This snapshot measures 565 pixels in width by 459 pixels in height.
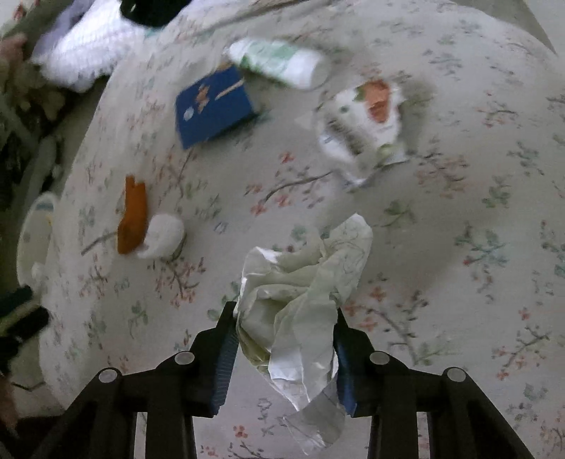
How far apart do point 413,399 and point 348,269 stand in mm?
69

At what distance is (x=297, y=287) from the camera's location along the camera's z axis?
103mm

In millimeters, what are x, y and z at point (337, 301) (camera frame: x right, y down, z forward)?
(28, 32, 102)

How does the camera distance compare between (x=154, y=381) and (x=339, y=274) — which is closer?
(x=154, y=381)

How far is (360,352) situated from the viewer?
0.073 meters

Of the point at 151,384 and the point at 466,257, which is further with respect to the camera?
the point at 466,257

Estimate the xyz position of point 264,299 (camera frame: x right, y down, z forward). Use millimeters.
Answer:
(-6, 30, 101)

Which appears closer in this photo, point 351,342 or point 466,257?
point 351,342

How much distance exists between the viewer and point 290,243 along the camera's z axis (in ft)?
0.522

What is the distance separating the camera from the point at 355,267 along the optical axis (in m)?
0.108

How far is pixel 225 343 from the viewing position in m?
0.081

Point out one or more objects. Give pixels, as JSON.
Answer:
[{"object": "bed", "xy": [459, 211]}]

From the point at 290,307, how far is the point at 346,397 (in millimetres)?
45

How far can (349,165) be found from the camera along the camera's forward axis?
15.0 centimetres

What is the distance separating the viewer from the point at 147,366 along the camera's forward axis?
0.171 metres

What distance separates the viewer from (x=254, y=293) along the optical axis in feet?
0.333

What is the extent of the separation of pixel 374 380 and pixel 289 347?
0.038 meters
